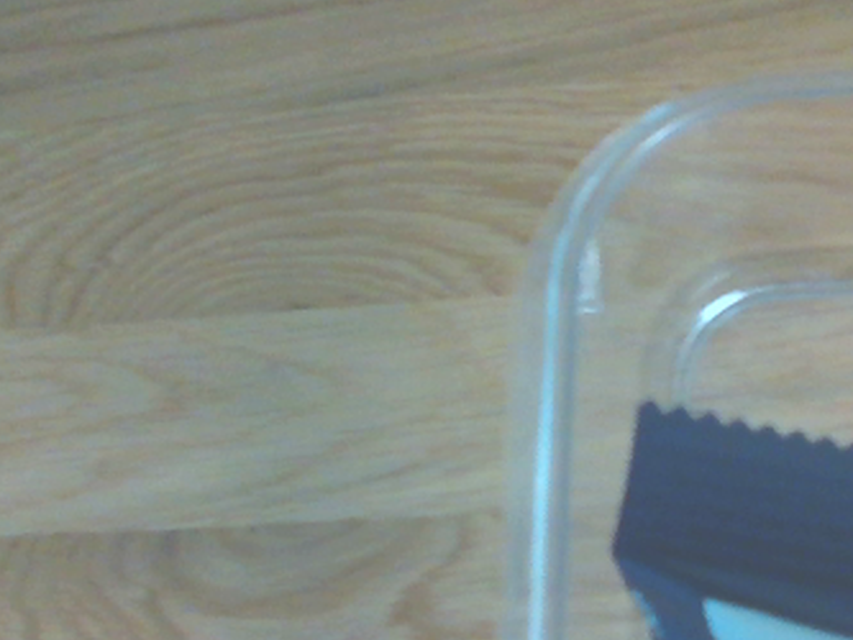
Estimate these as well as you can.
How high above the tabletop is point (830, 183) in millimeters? 0 mm
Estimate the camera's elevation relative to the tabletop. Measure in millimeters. 340 mm
